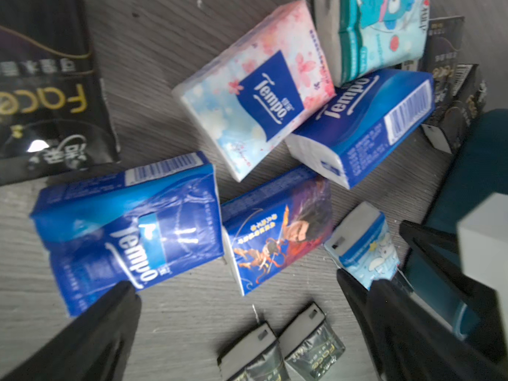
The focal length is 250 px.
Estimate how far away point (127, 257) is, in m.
0.110
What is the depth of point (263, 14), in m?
0.138
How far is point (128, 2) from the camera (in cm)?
10.9
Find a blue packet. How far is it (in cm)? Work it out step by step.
Position in the image: (129, 225)
Opposite edges: (114, 173), (158, 282)
Size in pixels = √((158 - 114)² + (282 - 173)²) = 118 px
True size ≈ 5.3 cm
Depth = focal length · true size / size in pixels = 250 · 5.3 / 118 = 11.2 cm
